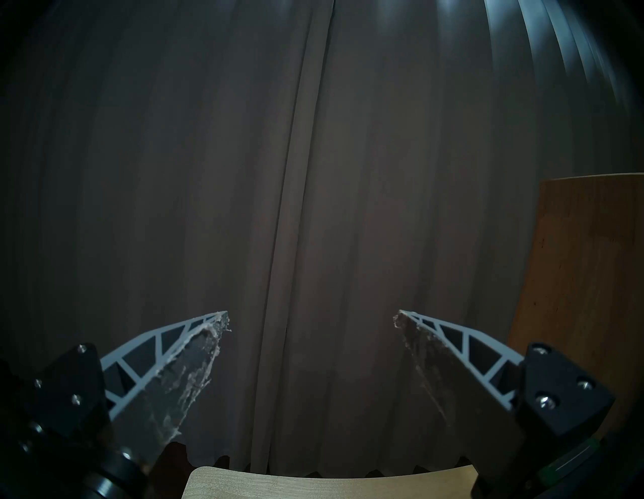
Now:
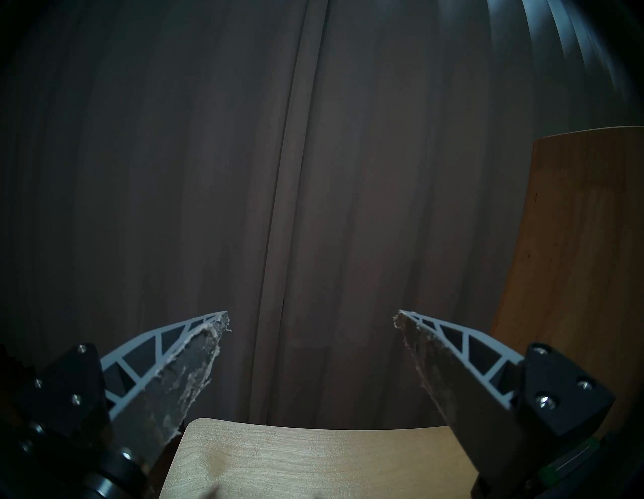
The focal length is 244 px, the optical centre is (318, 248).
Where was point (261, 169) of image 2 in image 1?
[263, 197]
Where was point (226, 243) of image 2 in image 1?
[228, 271]
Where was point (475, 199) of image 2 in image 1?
[479, 222]
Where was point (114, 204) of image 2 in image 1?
[116, 232]
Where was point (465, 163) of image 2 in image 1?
[468, 186]
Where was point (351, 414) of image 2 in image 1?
[356, 442]
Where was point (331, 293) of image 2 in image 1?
[335, 321]
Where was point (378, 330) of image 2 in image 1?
[383, 357]
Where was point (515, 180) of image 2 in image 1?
[519, 202]
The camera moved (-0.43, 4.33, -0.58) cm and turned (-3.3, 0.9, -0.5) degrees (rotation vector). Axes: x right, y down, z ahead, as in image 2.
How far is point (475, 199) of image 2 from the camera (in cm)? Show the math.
Same point in image 1: (479, 222)
Lens distortion: too large to triangulate
Estimated depth ~ 83.0 cm
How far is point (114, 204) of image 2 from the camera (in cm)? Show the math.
Same point in image 1: (116, 232)
Lens distortion: too large to triangulate
Estimated depth ~ 70.6 cm
